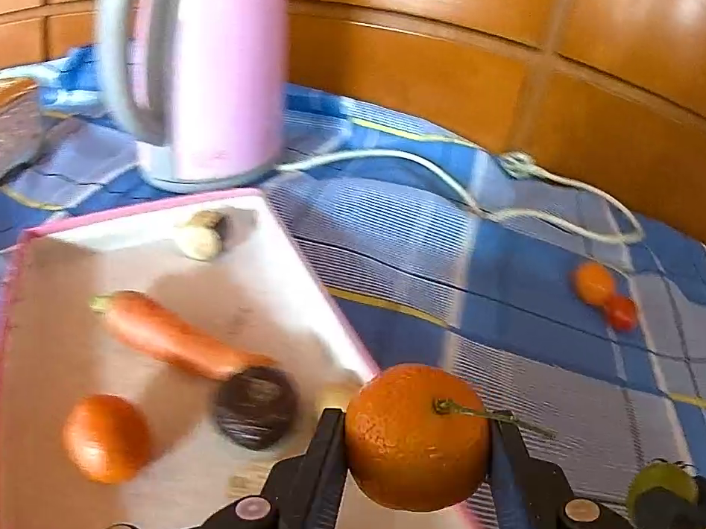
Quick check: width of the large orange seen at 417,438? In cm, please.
About 3.8 centimeters

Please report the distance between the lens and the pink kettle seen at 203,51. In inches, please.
About 11.2 inches

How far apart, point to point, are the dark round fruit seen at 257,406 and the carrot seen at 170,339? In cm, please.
About 6.3 centimeters

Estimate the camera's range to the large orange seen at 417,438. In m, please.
About 0.100 meters

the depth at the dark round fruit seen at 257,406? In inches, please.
About 7.5 inches

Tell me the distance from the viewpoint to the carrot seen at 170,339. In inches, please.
About 8.2 inches

